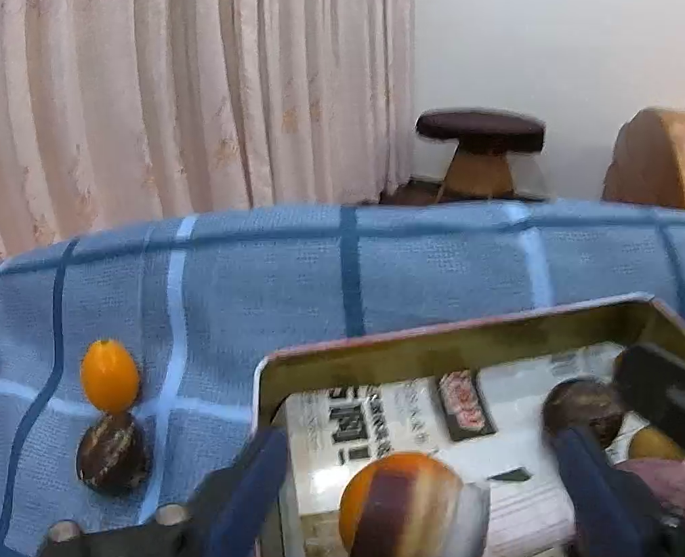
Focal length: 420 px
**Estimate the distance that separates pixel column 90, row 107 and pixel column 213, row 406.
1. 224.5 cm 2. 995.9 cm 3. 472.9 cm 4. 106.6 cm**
4

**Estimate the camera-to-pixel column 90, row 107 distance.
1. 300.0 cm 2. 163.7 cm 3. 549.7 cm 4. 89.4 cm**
4

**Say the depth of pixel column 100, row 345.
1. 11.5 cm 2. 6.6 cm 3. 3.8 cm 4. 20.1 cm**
4

